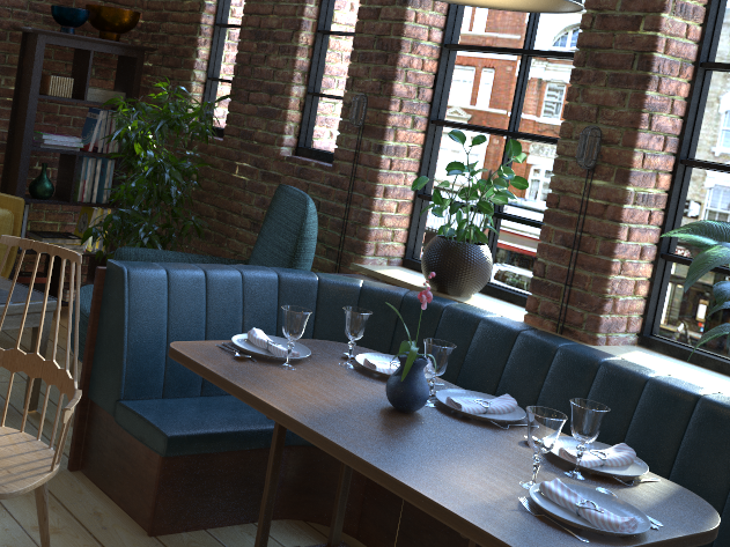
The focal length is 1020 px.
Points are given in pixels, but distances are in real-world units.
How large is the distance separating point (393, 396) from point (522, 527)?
0.73 metres

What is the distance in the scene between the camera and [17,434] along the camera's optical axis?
9.39 ft

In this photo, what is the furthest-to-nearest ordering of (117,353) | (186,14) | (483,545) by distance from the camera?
1. (186,14)
2. (117,353)
3. (483,545)

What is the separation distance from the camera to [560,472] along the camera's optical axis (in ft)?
9.28

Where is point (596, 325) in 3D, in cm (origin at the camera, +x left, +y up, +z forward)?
(-79, -17, 376)

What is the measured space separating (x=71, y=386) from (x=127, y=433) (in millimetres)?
827

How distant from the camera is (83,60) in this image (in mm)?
5669

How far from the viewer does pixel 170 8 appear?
5875 mm

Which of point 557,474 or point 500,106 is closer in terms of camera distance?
point 557,474

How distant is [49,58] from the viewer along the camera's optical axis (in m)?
5.78

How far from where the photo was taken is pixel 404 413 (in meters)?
3.07

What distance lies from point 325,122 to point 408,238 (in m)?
0.76

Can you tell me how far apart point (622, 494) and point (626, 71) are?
158 cm

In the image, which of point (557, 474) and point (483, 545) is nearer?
point (483, 545)

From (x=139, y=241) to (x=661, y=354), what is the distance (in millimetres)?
2447

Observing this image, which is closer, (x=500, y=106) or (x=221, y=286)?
(x=221, y=286)

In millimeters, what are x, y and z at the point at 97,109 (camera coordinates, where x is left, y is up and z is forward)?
(1564, 963, 5815)

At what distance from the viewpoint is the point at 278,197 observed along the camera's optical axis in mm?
4794

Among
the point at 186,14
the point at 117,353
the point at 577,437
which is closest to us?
the point at 577,437

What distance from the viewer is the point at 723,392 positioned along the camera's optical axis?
11.2 ft

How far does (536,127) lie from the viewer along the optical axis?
14.1 ft

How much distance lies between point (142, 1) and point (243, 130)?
56.3 inches

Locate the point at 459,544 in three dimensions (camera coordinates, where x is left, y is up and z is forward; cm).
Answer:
(-29, -85, 341)
